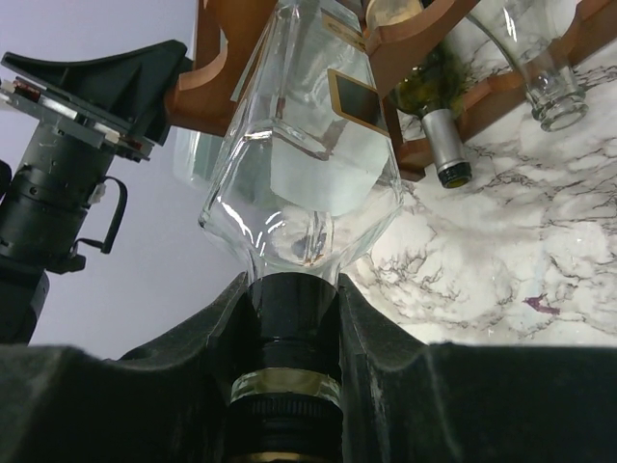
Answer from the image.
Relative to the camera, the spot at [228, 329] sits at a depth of 9.5 centimetres.
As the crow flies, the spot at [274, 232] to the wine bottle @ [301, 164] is 2.5 centimetres.
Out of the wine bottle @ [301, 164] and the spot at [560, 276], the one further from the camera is the spot at [560, 276].
